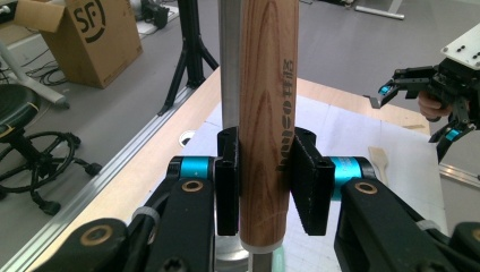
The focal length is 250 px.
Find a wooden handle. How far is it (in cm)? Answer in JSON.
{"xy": [271, 15], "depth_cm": 8.0}
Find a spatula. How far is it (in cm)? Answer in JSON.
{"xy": [378, 159], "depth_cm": 50.8}
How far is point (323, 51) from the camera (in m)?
2.023
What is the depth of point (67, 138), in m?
1.154
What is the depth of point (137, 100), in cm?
154.6
